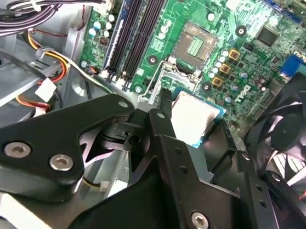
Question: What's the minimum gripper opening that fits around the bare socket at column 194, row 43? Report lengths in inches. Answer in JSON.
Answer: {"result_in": 1.6}

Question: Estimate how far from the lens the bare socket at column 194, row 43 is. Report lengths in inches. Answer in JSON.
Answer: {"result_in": 9.8}

